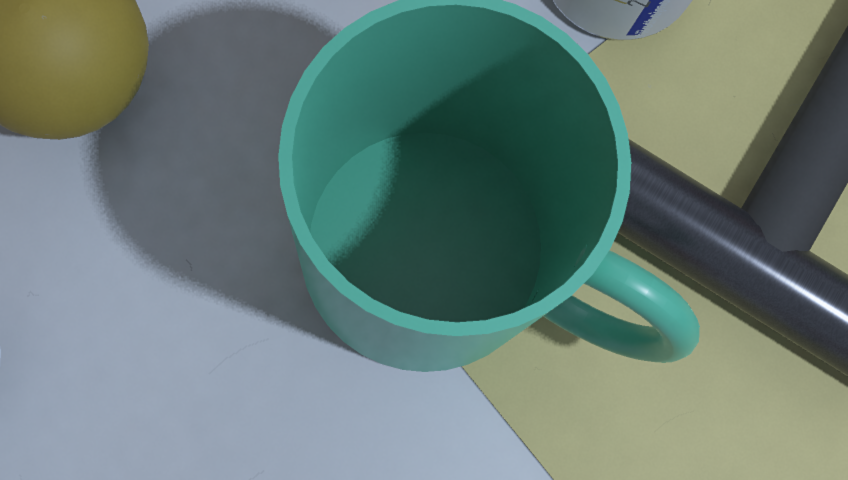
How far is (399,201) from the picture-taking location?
1.195ft

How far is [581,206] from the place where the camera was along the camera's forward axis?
0.300 meters

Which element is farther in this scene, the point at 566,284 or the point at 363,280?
the point at 363,280

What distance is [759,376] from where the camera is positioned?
14.38 inches

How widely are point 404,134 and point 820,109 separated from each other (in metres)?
0.131

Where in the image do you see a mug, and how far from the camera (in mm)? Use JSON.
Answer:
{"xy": [465, 189], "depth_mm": 366}

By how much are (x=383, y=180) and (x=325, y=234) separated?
1.00 inches

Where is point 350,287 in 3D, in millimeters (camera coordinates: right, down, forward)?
(-16, 10, 250)

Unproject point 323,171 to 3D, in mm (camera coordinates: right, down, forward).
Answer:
(-30, -20, 342)

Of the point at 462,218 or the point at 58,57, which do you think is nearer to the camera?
the point at 58,57

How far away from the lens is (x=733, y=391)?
0.364 meters

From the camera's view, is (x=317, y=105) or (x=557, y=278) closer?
(x=317, y=105)

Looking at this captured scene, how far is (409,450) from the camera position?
1.166 ft

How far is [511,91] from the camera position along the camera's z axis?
1.015ft

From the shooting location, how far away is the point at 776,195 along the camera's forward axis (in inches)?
13.86

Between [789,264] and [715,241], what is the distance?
2.3 cm

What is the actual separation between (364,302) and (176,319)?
4.99 inches

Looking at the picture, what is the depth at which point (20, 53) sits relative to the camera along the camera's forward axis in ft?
1.034
